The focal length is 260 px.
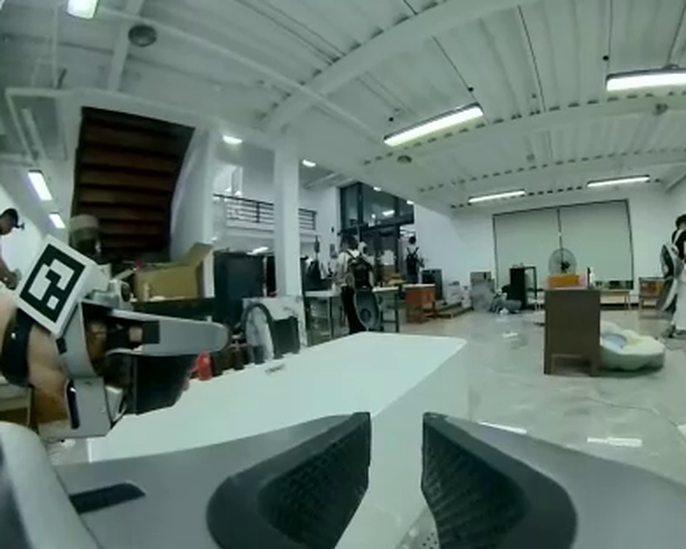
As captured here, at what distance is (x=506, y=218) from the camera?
15.375 feet

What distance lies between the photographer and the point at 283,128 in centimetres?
309.5

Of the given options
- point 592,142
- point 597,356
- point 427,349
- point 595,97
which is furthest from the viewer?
point 592,142

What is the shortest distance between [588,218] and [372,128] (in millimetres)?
4326

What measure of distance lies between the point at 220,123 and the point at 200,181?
65.4 centimetres

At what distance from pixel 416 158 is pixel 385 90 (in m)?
1.445

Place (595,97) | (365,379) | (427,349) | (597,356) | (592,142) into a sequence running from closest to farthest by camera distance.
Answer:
1. (365,379)
2. (427,349)
3. (597,356)
4. (595,97)
5. (592,142)

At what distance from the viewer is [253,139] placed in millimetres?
3007

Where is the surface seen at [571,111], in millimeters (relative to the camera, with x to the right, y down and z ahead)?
(2597, -2021, 2133)

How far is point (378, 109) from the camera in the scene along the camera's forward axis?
2779mm

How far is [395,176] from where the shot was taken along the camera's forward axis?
14.692 feet

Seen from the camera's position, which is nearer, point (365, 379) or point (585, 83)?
point (365, 379)

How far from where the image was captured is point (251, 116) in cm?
280.5

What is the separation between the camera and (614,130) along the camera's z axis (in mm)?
2233

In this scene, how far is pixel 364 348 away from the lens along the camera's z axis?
4.435 ft

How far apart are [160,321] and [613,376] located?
276.1 centimetres

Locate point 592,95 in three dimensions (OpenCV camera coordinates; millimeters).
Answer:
(2637, -2078, 1806)

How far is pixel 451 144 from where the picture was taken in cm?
328.4

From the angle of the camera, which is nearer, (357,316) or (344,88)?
(344,88)

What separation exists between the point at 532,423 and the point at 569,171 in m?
4.565

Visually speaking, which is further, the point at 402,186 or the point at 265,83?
the point at 402,186

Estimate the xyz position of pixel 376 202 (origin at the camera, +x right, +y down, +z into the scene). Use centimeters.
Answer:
(63.2, -143.2, 513.6)

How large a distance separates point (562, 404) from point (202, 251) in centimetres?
327.8
